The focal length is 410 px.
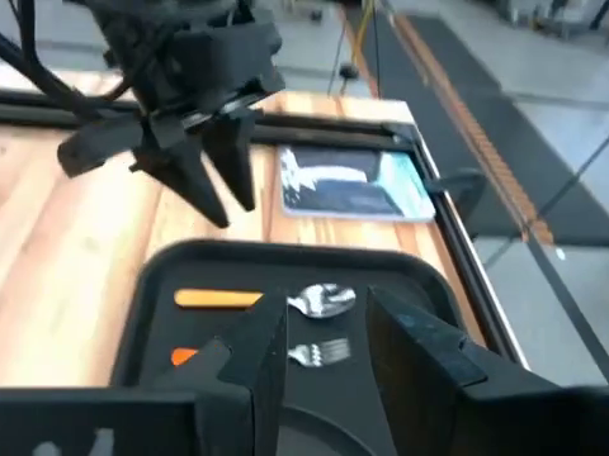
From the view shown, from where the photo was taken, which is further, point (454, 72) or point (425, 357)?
point (454, 72)

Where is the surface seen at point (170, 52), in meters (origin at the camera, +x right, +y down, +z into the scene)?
(-0.088, -0.115, 0.266)

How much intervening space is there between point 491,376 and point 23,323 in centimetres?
46.0

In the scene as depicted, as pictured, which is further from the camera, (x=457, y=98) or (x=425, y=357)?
(x=457, y=98)

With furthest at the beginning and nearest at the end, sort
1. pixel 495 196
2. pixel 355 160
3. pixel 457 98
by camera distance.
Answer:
1. pixel 457 98
2. pixel 495 196
3. pixel 355 160

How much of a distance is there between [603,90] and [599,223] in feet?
5.67

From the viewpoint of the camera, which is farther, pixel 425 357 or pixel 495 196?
pixel 495 196

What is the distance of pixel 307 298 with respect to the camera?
46.8 centimetres

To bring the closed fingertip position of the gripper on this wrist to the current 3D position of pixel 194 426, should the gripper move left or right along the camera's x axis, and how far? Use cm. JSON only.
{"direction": "left", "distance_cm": 1.7}

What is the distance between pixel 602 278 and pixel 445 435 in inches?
80.99

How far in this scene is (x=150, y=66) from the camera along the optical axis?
268 mm

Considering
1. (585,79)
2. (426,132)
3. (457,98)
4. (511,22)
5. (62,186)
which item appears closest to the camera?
(62,186)

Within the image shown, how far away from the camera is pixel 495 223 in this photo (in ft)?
6.03

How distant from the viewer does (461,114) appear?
2.53m

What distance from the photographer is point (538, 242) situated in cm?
181.7

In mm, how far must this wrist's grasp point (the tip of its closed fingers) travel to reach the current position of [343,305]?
367

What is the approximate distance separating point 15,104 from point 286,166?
1.450ft

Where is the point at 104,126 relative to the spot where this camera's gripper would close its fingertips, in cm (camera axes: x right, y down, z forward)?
(-12.7, -8.0, 13.1)

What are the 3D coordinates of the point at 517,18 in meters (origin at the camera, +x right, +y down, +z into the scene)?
(1.989, -1.966, 3.868)

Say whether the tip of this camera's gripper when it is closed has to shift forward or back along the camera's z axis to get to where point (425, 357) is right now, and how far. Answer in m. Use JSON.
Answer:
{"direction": "back", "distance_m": 0.038}

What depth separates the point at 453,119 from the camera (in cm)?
246.3

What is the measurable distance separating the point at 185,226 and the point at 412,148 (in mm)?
397

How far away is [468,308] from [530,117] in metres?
2.61

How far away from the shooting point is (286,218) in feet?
1.82

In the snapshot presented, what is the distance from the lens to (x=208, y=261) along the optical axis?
1.579 feet

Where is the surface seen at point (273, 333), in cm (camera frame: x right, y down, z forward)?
(-0.6, 2.0, 7.6)

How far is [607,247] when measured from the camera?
185.9cm
